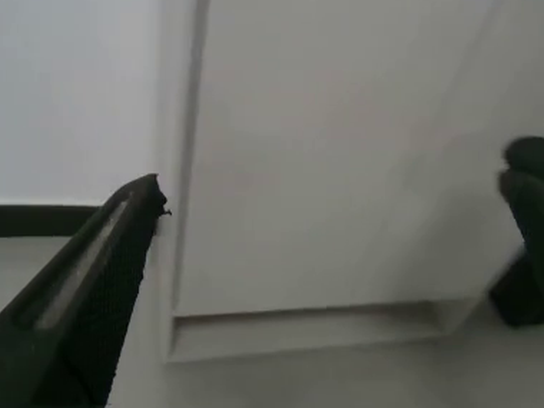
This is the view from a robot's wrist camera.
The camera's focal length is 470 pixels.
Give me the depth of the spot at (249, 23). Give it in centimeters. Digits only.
38.7
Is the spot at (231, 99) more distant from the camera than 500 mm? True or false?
false
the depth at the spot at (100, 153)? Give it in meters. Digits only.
0.793
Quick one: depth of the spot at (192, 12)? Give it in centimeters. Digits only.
36.9
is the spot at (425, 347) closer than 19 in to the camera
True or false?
false
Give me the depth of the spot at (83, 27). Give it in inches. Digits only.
25.6
